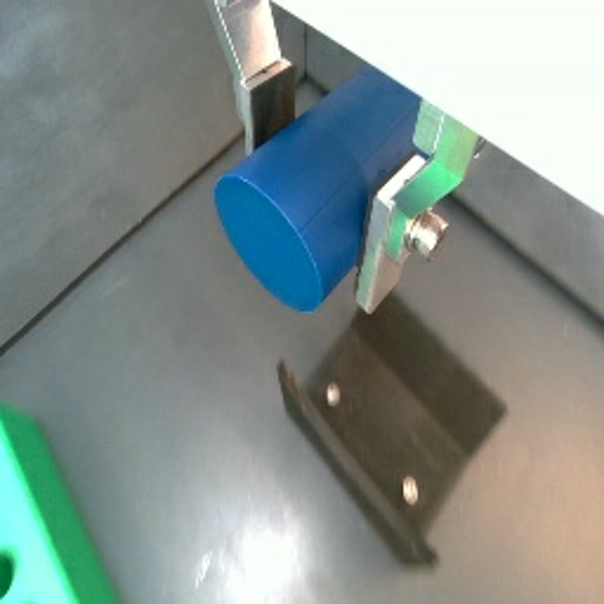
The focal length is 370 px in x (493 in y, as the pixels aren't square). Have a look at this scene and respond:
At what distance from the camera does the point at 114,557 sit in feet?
0.877

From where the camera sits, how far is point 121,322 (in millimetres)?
337

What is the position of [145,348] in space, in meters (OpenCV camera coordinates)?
(-0.133, 0.029, 0.327)

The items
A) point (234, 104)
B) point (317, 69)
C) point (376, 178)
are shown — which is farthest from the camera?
point (317, 69)

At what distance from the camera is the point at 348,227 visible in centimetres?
12.0

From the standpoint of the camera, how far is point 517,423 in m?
0.285

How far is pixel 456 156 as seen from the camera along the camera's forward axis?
9.4cm

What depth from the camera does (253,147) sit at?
0.478ft

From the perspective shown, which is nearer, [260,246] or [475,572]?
[260,246]

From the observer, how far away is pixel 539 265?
1.064 ft

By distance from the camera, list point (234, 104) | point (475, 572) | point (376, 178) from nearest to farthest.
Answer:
point (376, 178) < point (475, 572) < point (234, 104)

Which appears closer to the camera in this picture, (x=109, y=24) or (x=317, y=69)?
(x=109, y=24)

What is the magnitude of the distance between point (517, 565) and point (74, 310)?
395 mm

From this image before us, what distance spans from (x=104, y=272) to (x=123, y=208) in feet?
0.165

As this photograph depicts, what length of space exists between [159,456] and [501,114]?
292 millimetres

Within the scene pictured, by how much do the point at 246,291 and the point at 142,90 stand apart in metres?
0.178

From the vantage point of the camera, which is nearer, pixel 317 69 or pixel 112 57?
pixel 112 57

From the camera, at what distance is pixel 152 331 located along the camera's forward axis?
0.332 meters

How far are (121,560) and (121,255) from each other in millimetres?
206

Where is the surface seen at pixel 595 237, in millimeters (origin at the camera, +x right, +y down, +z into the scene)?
(247, -42, 300)

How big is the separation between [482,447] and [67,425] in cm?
33.4

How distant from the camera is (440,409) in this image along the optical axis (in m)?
0.278

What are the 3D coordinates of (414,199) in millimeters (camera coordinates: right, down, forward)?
(34, -23, 105)
